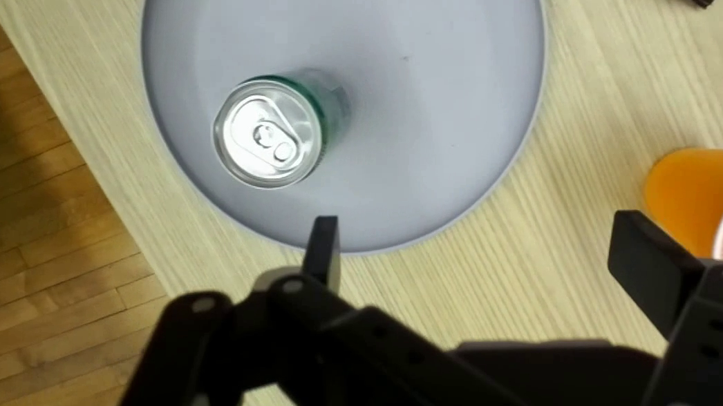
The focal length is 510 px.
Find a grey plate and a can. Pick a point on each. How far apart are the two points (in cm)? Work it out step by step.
Grey plate: pixel (401, 11), depth ~ 33.0 cm
Can: pixel (282, 118), depth ~ 24.3 cm
Gap across the image ~ 10.1 cm
Depth gap = 33.0 - 24.3 = 8.7 cm
Total distance = sqrt(gap across the image**2 + depth gap**2) = sqrt(10.1**2 + 8.7**2) = 13.3 cm
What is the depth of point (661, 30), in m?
0.322
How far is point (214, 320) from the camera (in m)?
0.103
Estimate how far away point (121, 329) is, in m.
1.368
